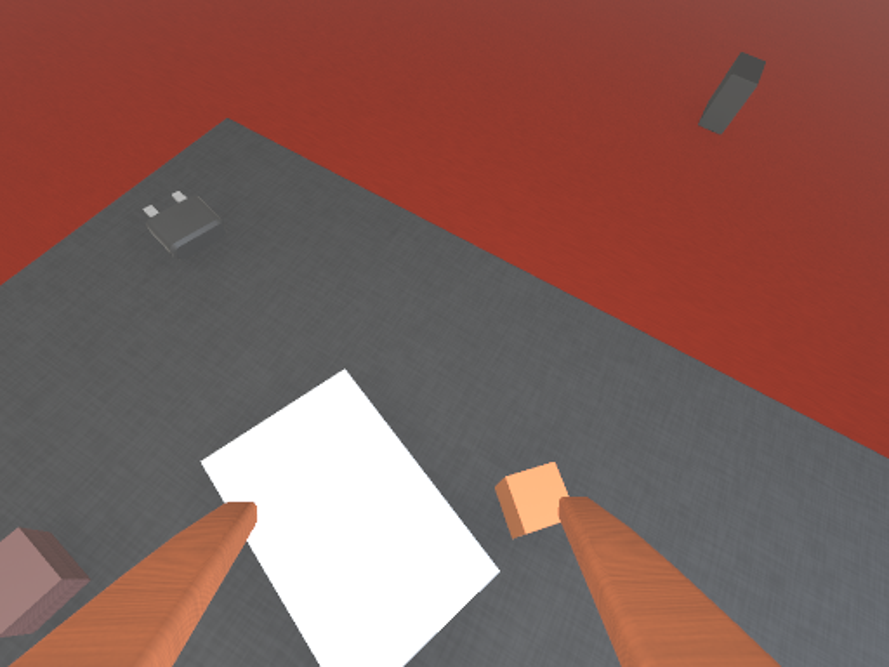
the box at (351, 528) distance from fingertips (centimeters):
13.1
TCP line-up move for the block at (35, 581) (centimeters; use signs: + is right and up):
-17.7, -9.1
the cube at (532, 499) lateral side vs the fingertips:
right
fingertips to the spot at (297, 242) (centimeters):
28.0
